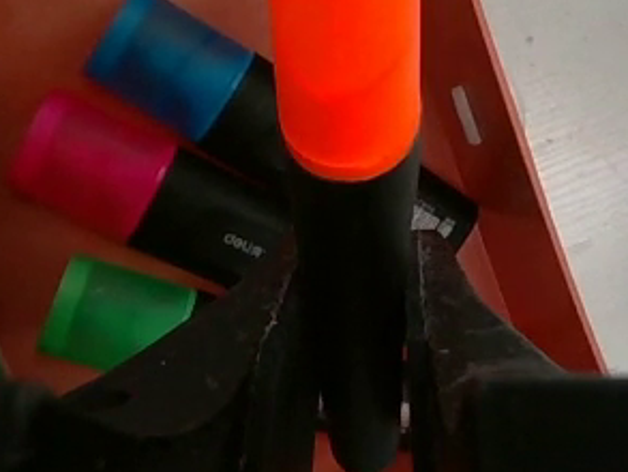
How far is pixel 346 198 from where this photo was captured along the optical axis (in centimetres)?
9.5

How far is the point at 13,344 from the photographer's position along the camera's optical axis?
22.1 cm

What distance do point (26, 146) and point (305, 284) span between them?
11.0cm

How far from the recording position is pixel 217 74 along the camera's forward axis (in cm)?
20.0

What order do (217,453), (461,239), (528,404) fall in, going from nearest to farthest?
(528,404), (217,453), (461,239)

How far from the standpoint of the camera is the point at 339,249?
0.10 meters

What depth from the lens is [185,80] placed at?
0.20m

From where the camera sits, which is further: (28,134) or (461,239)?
(461,239)

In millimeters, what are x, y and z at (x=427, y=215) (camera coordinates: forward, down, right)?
(218, -6, 30)

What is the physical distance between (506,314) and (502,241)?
4.0 cm

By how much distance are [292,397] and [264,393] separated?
0.68 inches

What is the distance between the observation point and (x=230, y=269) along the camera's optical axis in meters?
0.21

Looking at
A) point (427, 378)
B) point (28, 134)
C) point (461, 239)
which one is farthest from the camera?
point (461, 239)

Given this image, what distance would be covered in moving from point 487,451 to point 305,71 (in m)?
0.05

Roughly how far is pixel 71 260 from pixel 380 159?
13.8 cm

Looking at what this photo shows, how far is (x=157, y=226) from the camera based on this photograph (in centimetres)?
20.8

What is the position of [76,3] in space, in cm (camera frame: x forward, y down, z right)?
(20.5, -5.7, -5.7)

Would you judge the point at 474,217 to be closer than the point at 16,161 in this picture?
No

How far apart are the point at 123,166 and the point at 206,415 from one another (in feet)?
0.46

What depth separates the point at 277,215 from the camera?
21.5cm

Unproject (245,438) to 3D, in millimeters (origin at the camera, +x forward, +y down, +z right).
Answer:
(73, 17, -5)

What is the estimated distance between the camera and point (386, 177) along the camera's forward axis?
9.3 cm

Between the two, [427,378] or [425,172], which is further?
[425,172]
